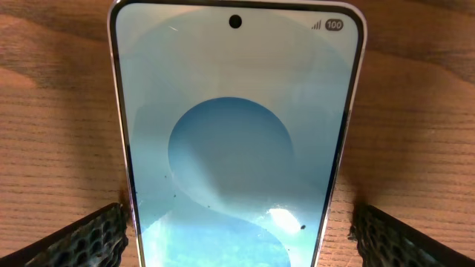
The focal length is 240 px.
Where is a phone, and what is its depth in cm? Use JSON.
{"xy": [236, 70], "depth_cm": 7.0}
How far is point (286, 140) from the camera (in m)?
0.08
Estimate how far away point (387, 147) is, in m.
0.09
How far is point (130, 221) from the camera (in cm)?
9.9
